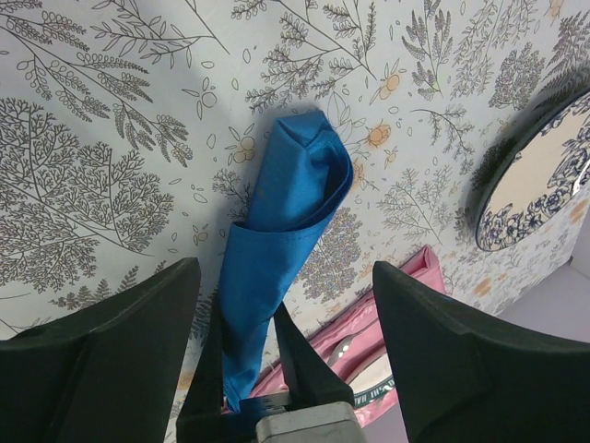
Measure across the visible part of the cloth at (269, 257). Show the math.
Real span ≈ 5.2 cm
Opposite edges: (227, 240), (299, 270)
Apparent span = √((299 − 227)² + (270 − 240)²) = 78 px
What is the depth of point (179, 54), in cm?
16.8
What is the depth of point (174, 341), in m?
0.122
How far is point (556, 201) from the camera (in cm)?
47.1
